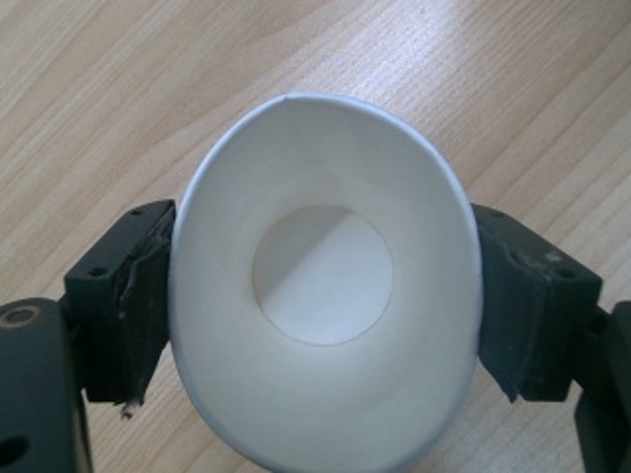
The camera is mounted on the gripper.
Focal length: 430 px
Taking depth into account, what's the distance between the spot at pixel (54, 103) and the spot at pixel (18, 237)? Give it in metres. 0.063 m
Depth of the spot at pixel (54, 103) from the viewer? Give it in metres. 0.186 m
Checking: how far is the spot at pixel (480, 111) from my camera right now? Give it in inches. 6.6 in
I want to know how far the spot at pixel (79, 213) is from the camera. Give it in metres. 0.181 m
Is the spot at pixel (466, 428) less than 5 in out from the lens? nope
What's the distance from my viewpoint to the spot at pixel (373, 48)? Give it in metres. 0.173 m
